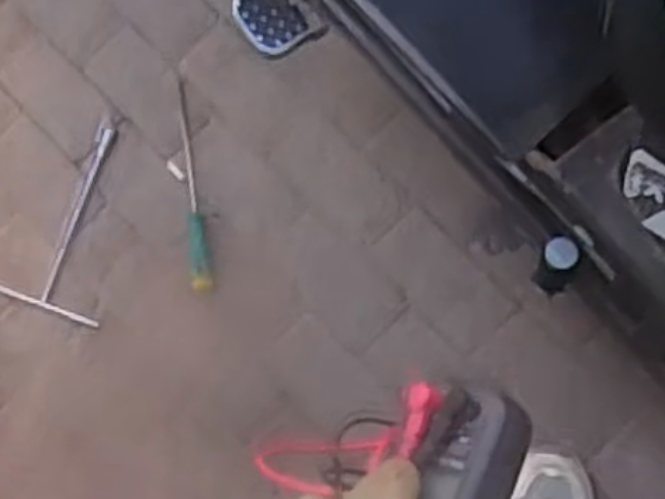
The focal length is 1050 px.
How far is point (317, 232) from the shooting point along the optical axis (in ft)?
4.92

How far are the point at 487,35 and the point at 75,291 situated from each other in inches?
30.74

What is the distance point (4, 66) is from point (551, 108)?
88.6 cm

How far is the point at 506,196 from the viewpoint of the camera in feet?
3.87

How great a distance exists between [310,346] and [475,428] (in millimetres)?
1079

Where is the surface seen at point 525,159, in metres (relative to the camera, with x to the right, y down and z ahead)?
(0.183, -0.085, 1.036)

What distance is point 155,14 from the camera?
1.55 m

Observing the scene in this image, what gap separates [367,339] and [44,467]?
0.50 metres

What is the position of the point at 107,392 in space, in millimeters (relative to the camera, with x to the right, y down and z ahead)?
(-328, 209, 1501)

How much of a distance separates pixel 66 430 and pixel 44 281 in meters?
0.22

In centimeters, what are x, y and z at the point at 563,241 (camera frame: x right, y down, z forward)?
(23.3, -0.7, 109.1)

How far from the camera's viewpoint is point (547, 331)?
1.41 m

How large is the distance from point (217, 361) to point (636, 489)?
59.4 centimetres

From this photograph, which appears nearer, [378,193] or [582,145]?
[582,145]

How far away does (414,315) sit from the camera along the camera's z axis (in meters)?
1.46

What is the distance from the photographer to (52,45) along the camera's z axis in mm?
1554

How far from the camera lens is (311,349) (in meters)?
1.49

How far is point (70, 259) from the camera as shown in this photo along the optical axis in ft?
5.02

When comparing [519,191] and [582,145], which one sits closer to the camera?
[582,145]

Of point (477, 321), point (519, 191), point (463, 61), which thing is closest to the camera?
point (463, 61)

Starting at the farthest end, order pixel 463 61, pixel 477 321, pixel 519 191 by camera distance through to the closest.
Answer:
pixel 477 321
pixel 519 191
pixel 463 61

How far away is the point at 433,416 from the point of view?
1.392 ft
